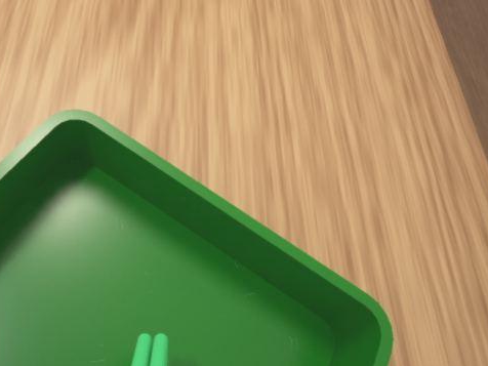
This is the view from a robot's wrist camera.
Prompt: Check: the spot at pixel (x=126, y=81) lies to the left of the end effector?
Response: yes

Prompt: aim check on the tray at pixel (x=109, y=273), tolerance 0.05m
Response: yes

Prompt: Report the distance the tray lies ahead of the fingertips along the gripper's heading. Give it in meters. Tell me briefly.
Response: The tray is 0.044m ahead.

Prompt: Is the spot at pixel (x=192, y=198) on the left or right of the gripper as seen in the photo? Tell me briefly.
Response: Right.

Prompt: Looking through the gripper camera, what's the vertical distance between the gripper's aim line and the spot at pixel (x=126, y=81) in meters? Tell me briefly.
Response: Looks like 0.104m up.

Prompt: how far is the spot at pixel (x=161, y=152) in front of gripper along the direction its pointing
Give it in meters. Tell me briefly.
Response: Approximately 0.087m.

